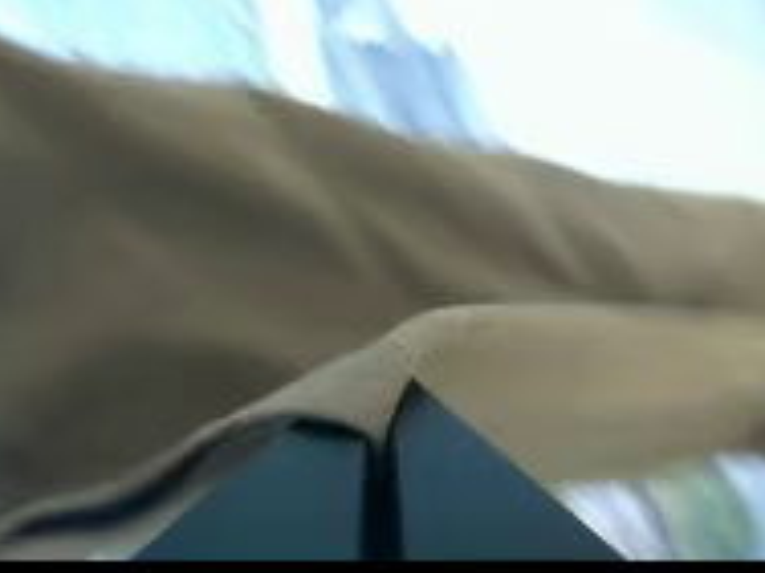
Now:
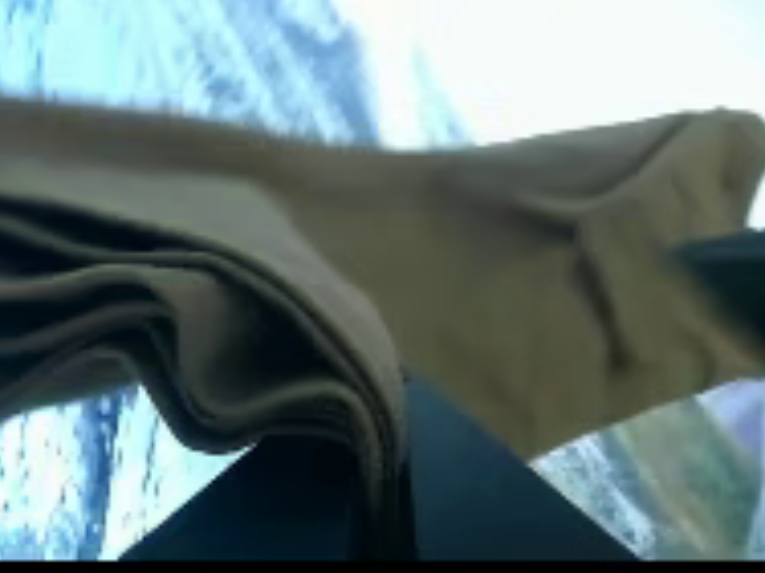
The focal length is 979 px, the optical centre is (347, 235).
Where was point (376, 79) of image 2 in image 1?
[472, 77]
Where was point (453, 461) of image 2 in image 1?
on the gripper
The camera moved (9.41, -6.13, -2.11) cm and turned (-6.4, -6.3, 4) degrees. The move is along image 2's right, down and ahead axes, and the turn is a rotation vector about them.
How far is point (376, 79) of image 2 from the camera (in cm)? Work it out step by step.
Same point in image 1: (472, 77)
Lens distortion: small
With the camera's turn undone = (472, 77) rotated by (6.4, 6.3, -4) degrees = (572, -55)
Parallax in x = 572 − 376 = 196 px
Pixels from centre = 572 − 347 = 225 px
Depth = (focal length × move right − pixels from centre × move ahead) ÷ parallax = (979 × 9.41 − 225 × (-2.11)) ÷ 196 = (9212.39 − (-474.75)) ÷ 196 = 9687.14 ÷ 196 = 49.4 cm
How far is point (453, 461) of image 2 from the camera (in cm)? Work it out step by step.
Same point in image 1: it moves with the camera, so can't triangulate
Depth ≈ 12.4 cm
